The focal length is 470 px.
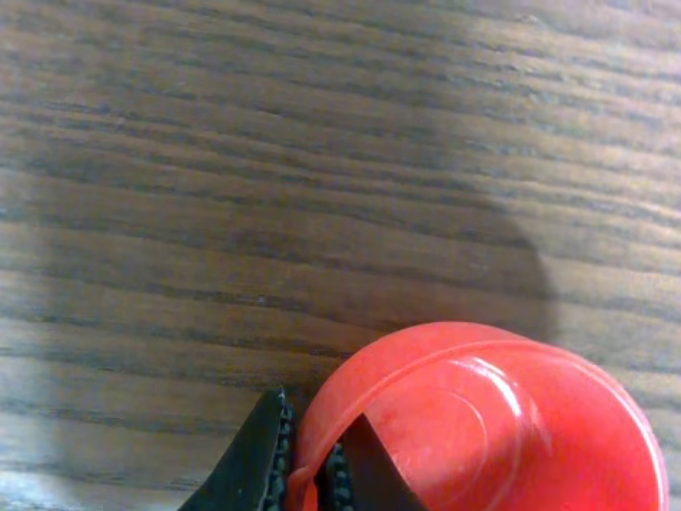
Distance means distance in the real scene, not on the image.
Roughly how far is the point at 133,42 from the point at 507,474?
121mm

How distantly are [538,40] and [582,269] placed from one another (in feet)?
0.169

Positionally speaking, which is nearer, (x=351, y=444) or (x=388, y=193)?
(x=351, y=444)

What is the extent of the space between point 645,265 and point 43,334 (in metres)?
0.133

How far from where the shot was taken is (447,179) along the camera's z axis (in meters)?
0.101

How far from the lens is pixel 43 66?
85mm

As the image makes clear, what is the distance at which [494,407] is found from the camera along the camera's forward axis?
0.103 m

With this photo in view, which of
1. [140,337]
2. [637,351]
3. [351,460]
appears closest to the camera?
[351,460]

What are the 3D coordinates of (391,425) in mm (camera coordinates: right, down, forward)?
(11, 37, 101)

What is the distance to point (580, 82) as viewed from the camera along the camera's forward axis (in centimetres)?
10.5

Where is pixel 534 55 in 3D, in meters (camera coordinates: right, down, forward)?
(0.042, -0.043, 0.102)

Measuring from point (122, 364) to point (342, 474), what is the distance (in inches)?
2.06

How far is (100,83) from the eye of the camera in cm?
8.7

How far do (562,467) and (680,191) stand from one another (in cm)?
6.9

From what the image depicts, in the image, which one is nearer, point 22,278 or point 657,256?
point 22,278

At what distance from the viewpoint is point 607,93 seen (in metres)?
0.106

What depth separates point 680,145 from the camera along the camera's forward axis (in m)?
0.110

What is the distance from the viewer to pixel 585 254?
10.9 centimetres

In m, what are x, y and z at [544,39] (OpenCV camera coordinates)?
(0.044, -0.047, 0.102)

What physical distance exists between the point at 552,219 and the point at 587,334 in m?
0.028

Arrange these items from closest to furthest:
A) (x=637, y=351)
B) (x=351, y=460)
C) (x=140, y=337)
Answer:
(x=351, y=460)
(x=140, y=337)
(x=637, y=351)

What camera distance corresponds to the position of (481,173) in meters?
0.103

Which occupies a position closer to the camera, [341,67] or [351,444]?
[351,444]
